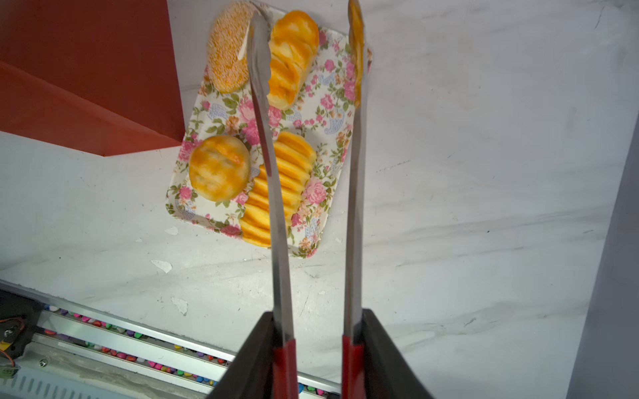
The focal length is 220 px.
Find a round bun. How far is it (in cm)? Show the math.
Position in the image: (218, 164)
Opposite edges: (189, 168), (249, 168)
Size in the image = 249 - 189 = 60 px
Real size ≈ 7.1 cm
Depth = focal length · real size / size in the image = 220 · 7.1 / 60 = 26.0 cm
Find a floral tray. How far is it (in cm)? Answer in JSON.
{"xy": [318, 117], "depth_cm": 32.4}
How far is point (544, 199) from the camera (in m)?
0.34
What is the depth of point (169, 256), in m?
0.31
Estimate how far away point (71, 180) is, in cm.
30.9
